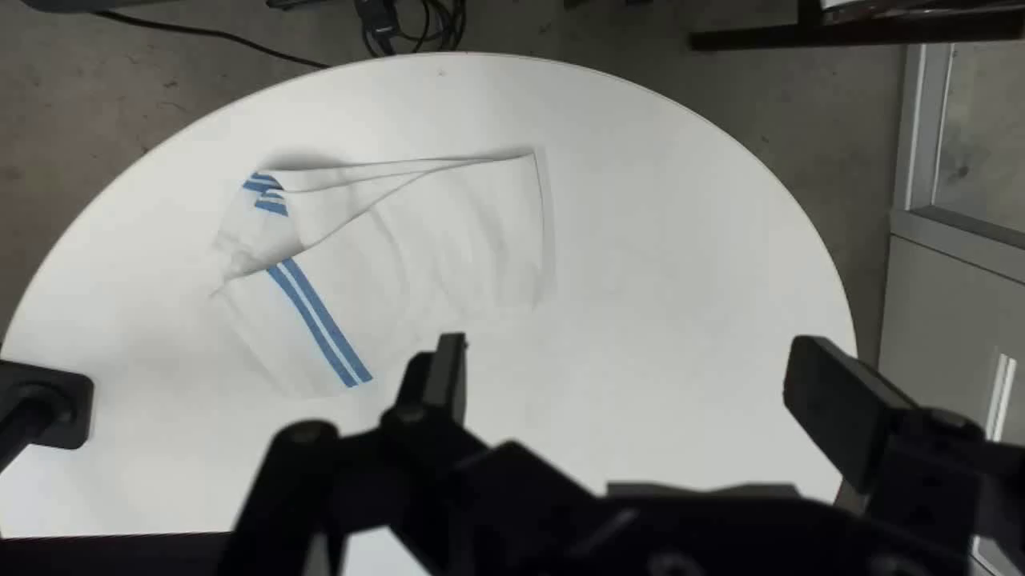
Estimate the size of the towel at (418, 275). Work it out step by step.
Physical span ~ 27.7 cm
Endpoints: (220, 288), (545, 267)
Span in pixels = sqrt((545 - 220)**2 + (288 - 267)**2) = 326 px
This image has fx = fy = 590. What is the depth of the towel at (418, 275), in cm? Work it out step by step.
Depth = focal length * physical span / span in pixels = 590 * 27.7 / 326 = 50.1 cm
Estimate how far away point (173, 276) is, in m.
0.513
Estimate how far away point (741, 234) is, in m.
0.535
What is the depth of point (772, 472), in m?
0.634
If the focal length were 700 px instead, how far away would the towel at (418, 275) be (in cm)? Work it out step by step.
Depth = focal length * physical span / span in pixels = 700 * 27.7 / 326 = 59.5 cm
